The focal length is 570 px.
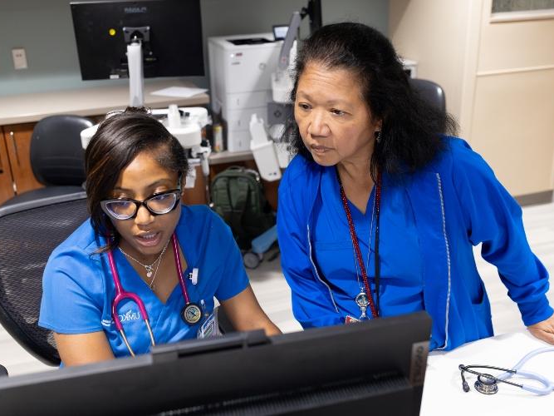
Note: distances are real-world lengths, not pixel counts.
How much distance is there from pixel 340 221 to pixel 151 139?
19.4 inches

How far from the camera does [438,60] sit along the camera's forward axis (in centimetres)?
335

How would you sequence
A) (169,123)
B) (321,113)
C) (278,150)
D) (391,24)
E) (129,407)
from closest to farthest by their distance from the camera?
1. (129,407)
2. (321,113)
3. (169,123)
4. (278,150)
5. (391,24)

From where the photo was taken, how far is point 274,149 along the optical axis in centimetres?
296

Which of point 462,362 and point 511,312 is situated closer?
point 462,362

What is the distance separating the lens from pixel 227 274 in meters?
1.39

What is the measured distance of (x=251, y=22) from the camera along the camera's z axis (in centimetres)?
357

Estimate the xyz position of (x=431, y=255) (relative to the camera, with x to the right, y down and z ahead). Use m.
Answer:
(0.35, 0.11, 1.29)

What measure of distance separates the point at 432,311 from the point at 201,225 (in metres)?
0.57

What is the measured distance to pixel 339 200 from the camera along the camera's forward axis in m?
1.37

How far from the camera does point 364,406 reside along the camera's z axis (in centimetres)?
61

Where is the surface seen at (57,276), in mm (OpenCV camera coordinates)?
(-448, 140, 1157)

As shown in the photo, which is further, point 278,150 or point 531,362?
point 278,150

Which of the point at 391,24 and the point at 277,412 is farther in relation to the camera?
the point at 391,24

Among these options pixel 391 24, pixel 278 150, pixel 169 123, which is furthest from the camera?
pixel 391 24

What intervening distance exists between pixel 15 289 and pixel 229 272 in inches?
21.3

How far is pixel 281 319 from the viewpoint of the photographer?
2.63m

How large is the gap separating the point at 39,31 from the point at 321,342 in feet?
10.7

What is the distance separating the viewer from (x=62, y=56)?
3372mm

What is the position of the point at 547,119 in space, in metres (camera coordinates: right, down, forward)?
(1.62, -0.53, 3.46)

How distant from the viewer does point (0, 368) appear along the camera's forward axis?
4.02 ft

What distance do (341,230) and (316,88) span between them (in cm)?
37

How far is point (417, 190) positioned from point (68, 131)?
194cm
